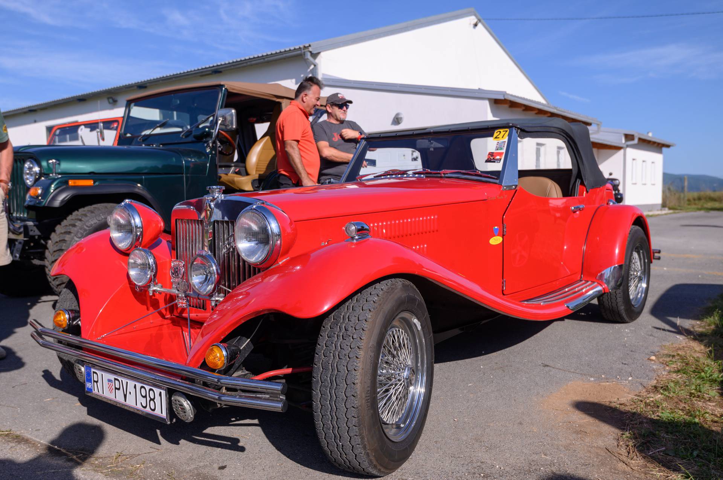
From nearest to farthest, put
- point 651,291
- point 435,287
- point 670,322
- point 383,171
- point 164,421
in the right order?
point 164,421 < point 435,287 < point 383,171 < point 670,322 < point 651,291

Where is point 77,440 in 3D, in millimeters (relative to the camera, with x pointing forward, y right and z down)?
(2633, -1373, 971)

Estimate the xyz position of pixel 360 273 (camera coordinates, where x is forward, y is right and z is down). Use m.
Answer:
(2.18, 0.00, 0.13)

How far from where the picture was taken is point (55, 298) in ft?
18.8

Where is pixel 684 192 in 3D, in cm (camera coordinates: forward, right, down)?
(2656, 1577, -231)

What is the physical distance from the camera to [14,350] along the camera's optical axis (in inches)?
160

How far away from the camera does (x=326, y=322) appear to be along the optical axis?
2.19 metres

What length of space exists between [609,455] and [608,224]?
2.47 m

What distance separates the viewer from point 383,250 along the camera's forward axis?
7.74 ft

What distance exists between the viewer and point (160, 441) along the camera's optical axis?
264cm

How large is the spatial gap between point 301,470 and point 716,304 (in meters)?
4.58

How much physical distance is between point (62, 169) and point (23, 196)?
2.04 ft

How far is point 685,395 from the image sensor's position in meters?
3.06

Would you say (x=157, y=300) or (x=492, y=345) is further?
(x=492, y=345)

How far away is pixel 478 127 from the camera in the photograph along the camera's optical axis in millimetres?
3764

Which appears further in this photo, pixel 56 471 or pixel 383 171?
pixel 383 171

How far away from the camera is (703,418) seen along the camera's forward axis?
9.01 feet

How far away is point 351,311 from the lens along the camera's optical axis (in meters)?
2.17

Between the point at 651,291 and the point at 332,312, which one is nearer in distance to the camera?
the point at 332,312

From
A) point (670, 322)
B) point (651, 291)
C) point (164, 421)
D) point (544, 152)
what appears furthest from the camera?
point (544, 152)

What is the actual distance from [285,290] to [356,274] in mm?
288

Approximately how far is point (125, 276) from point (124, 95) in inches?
577

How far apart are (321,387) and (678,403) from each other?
6.86 feet
